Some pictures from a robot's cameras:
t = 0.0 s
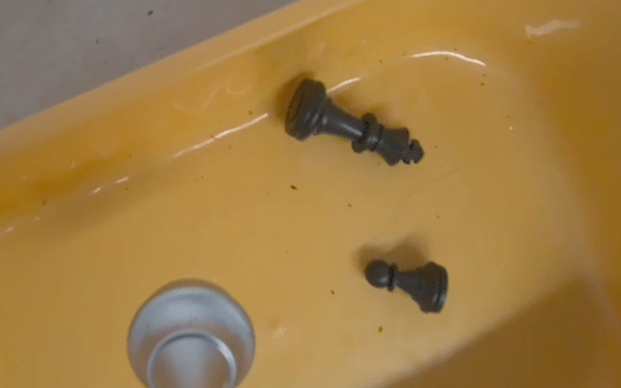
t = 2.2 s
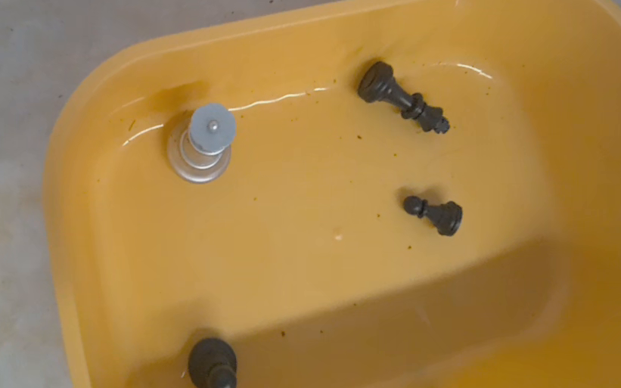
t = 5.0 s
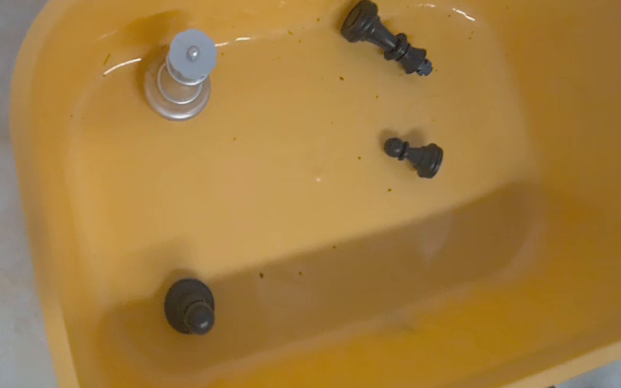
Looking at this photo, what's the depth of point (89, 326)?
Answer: about 19.3 centimeters
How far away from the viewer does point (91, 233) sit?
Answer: about 19.8 centimeters
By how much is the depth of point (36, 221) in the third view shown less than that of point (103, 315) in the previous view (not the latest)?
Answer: 6.8 centimeters
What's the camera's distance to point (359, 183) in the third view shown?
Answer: about 25.0 centimeters
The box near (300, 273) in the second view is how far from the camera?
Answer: about 24.3 centimeters
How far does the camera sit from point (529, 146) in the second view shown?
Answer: about 29.0 centimeters
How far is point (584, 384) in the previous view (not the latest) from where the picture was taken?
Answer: about 24.9 centimeters
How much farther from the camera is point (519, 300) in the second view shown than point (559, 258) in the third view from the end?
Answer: 7.9 centimeters
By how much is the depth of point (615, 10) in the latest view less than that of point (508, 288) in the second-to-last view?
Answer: 4.7 centimeters
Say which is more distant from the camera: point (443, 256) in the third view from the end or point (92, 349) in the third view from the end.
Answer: point (443, 256) in the third view from the end
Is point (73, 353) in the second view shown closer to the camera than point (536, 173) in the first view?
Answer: yes
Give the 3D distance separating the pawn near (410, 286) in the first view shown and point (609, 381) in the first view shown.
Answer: about 7.5 centimeters
